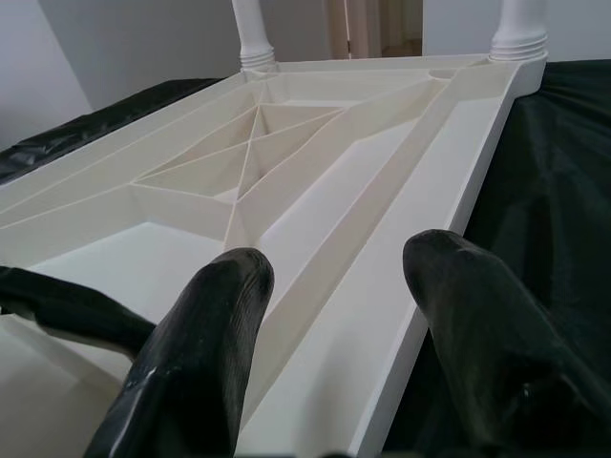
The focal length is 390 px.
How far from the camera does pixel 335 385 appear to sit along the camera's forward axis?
0.478 ft

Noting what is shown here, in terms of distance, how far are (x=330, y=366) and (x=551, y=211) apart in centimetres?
17.2

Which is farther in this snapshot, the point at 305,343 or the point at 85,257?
the point at 85,257

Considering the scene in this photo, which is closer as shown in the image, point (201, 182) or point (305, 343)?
point (305, 343)

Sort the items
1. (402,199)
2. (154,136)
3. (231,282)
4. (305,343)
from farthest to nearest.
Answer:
(154,136)
(402,199)
(305,343)
(231,282)

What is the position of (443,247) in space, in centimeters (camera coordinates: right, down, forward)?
(3.0, 0.5, 8.5)

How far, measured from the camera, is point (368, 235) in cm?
22.0

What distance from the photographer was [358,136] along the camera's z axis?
0.357 m

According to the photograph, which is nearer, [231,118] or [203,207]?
[203,207]

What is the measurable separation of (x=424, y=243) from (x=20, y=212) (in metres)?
0.303

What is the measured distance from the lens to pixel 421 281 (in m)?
0.091

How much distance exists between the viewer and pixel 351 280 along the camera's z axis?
19.3cm

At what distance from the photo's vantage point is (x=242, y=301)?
73 millimetres

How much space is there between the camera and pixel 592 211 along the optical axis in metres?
0.231

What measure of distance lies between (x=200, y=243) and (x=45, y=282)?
0.397 feet

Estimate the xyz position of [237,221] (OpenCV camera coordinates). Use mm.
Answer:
(-44, -2, 242)

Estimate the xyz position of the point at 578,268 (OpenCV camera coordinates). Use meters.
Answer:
(0.134, 0.022, 0.192)

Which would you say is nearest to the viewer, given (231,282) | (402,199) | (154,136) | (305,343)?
(231,282)

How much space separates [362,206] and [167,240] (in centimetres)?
13.6

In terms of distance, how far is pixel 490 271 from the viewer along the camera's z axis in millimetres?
73

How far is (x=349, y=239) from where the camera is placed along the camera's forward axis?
8.19 inches

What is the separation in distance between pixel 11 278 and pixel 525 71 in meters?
0.417

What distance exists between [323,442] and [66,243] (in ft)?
0.763
